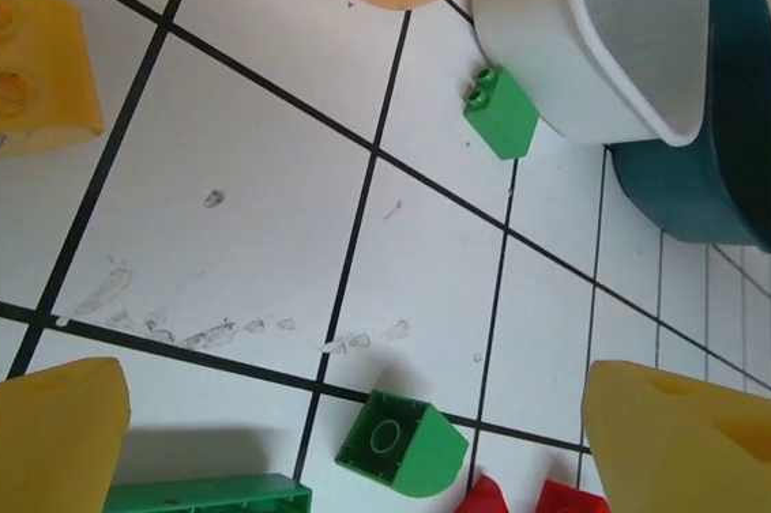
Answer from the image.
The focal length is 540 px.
1. From this photo, how wide is the green lego @ (399, 444)? Tell me briefly.
0.042 meters, roughly.
2. depth of the green brick @ (260, 493)
Tell me briefly.
About 0.159 meters.
